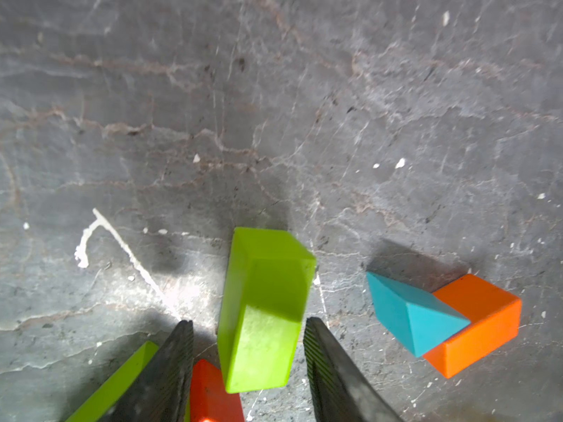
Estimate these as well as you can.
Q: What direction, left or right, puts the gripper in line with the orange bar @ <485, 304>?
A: For the orange bar @ <485, 304>, it's right.
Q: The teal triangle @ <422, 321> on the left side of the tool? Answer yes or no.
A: no
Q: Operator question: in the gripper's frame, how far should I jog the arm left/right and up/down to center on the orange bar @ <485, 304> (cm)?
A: Go 14.4 cm right and 2.8 cm down.
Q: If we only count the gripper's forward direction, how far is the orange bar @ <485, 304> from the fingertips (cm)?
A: The orange bar @ <485, 304>: 4.0 cm.
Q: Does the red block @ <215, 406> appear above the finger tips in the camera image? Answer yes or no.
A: No.
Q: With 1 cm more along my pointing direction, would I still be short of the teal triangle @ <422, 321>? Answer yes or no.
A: yes
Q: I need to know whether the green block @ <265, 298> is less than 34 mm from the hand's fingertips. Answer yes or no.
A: yes
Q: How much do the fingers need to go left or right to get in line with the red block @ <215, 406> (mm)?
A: For the red block @ <215, 406>: 16 mm left.
